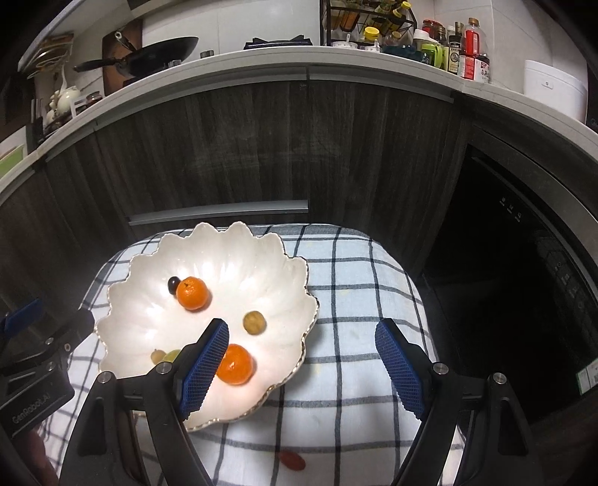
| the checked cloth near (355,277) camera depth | 33.6 centimetres |
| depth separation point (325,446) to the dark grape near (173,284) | 11.9 centimetres |
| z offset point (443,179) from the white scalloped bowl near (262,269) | 21.1 centimetres |
